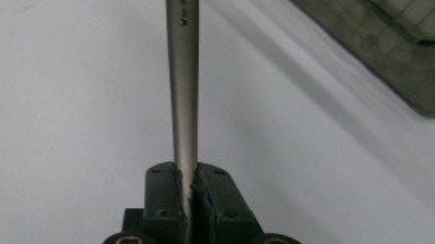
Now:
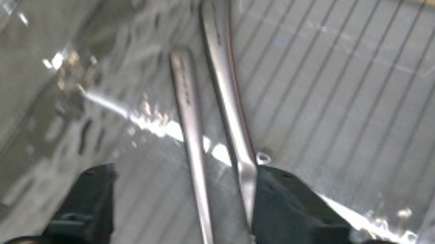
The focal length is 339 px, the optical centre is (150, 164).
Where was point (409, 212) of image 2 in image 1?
out of view
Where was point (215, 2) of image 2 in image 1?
out of view
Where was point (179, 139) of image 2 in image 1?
out of view
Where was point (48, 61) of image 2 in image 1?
out of view
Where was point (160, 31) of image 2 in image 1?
out of view
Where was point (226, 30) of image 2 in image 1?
out of view
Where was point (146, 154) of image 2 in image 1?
out of view
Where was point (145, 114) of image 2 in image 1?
out of view
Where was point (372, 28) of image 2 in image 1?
out of view
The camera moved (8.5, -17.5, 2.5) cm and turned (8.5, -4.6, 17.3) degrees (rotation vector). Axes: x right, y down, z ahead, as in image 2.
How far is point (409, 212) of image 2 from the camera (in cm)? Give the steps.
Match in image 1: out of view, so can't triangulate
Depth ~ 15.2 cm
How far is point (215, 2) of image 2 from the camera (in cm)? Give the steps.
Match in image 1: out of view, so can't triangulate
Depth ~ 18.9 cm
